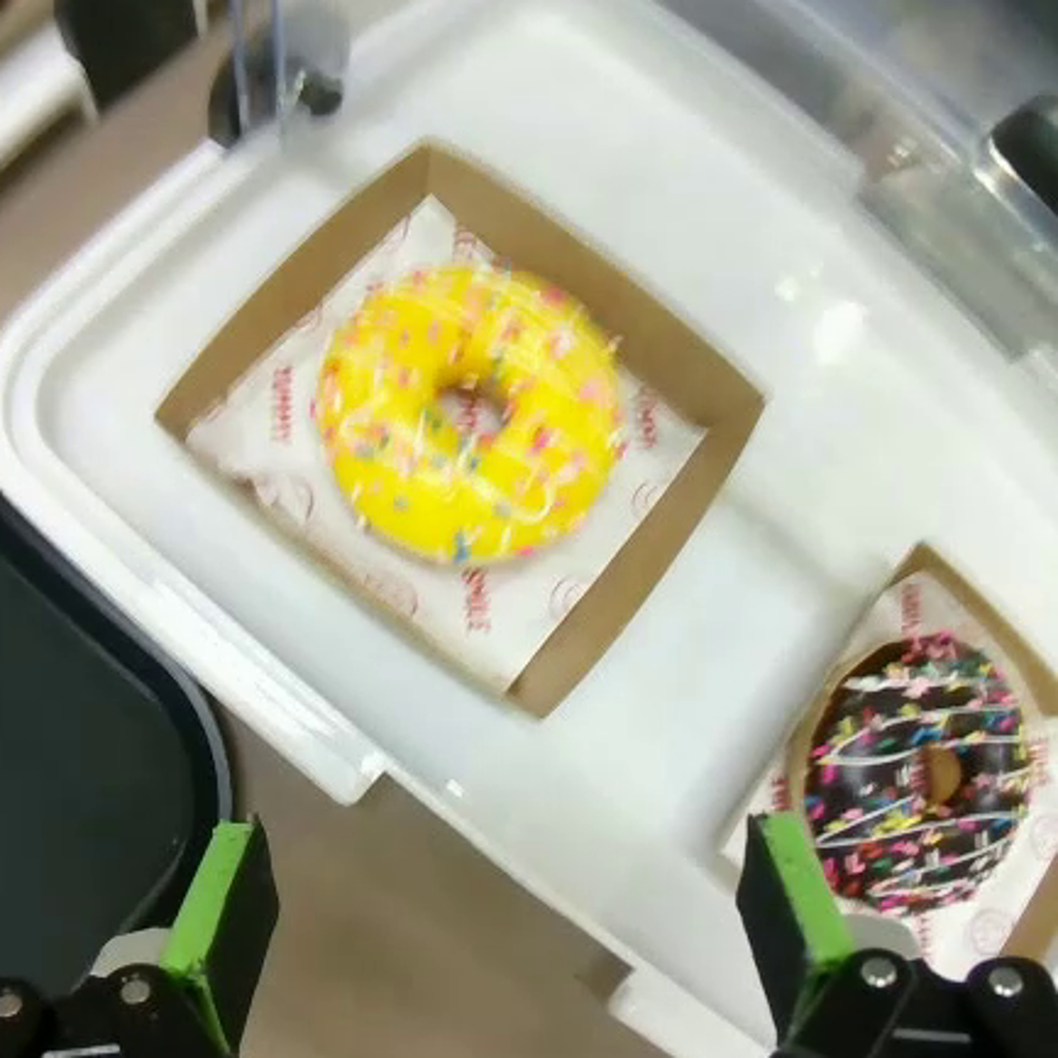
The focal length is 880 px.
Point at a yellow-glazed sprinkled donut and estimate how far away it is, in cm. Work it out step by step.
Pixel: (467, 502)
Endpoints: (329, 442), (616, 384)
Span in the image = sqrt((616 - 329)**2 + (442 - 384)**2) = 293 px
Real span ~ 8.6 cm
Depth = focal length * real span / span in the image = 880 * 8.6 / 293 = 25.8 cm
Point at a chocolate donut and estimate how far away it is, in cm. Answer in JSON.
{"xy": [919, 758], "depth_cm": 24.7}
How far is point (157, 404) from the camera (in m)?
0.24
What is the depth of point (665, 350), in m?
0.28
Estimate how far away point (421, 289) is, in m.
0.25
